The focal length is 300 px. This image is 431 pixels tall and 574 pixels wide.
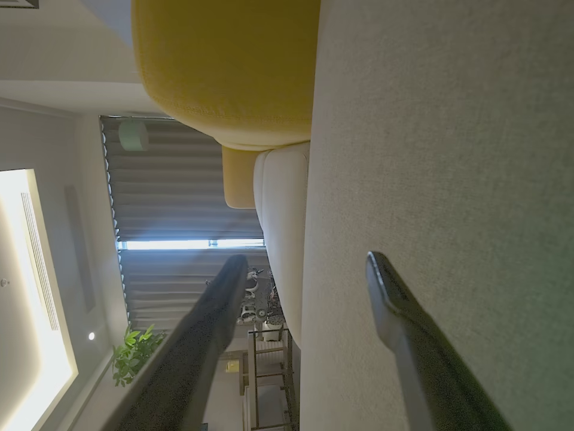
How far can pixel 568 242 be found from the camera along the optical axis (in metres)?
0.09

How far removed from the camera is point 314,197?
382mm

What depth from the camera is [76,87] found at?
1.91 m

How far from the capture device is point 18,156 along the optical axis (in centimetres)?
264.9

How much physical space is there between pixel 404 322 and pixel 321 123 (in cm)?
31.8

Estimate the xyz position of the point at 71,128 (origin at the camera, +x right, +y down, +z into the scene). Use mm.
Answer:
(-2416, -973, 3455)

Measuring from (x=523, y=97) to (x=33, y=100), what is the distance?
132.21 inches

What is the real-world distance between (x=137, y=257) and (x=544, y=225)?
14.309ft

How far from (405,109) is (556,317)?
5.09 inches

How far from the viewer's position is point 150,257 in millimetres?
3932

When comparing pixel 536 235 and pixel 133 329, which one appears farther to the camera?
pixel 133 329

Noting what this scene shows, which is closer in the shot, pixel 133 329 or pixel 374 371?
pixel 374 371

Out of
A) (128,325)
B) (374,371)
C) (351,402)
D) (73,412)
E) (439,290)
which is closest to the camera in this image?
(439,290)

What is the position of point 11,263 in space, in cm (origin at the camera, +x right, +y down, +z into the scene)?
(-240.2, 41.9, 258.4)

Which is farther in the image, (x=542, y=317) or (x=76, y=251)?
(x=76, y=251)

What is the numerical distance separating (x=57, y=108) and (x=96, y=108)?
0.48 meters

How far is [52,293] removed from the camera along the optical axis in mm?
2938

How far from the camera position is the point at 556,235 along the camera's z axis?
9.7 centimetres

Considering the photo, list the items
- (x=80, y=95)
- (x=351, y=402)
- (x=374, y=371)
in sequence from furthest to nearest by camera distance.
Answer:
1. (x=80, y=95)
2. (x=351, y=402)
3. (x=374, y=371)

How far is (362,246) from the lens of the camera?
0.23 meters

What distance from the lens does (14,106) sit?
246.8 centimetres

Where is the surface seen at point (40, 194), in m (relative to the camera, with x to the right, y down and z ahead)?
(-2.370, -0.202, 2.915)

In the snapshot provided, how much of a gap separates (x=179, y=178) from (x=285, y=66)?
3.49 m
